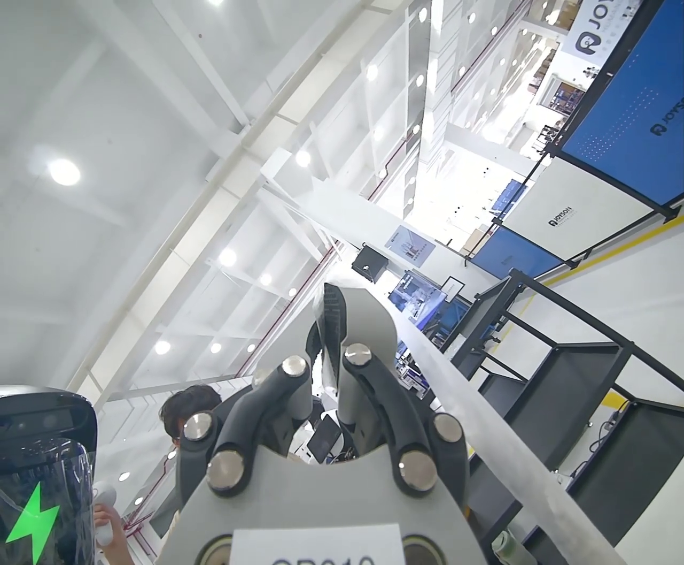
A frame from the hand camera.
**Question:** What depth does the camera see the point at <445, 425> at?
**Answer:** 7.0 cm.

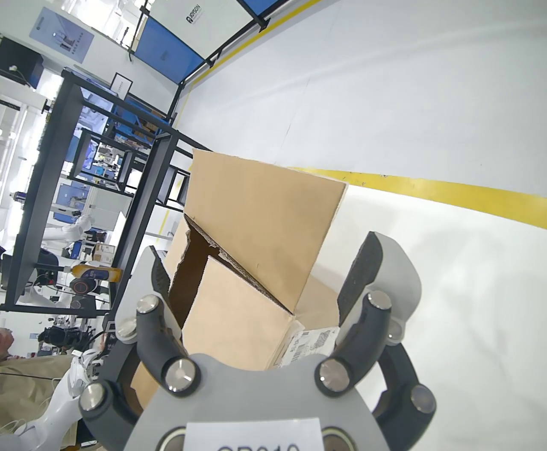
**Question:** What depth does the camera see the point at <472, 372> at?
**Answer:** 18.8 cm.

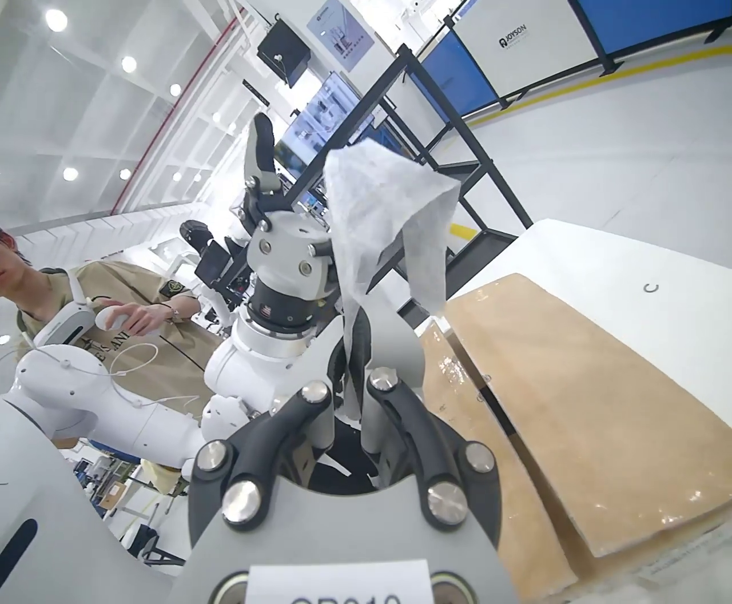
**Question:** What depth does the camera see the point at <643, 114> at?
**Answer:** 133.5 cm.

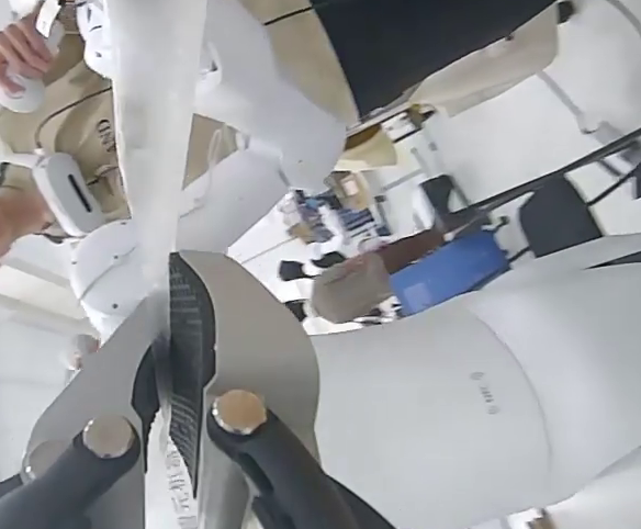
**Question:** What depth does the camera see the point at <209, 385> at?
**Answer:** 8.8 cm.

